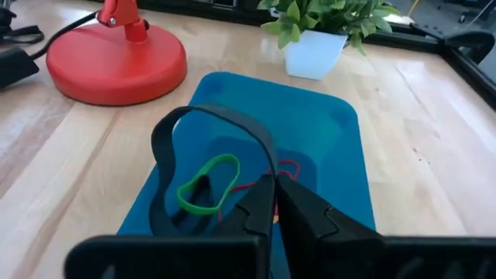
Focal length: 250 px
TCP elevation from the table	96 millimeters
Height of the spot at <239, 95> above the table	48 millimeters
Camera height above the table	186 millimeters
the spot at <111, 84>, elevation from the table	23 millimeters
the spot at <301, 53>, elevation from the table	41 millimeters
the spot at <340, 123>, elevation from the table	51 millimeters
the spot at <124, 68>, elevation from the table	26 millimeters
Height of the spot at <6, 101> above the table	0 millimeters
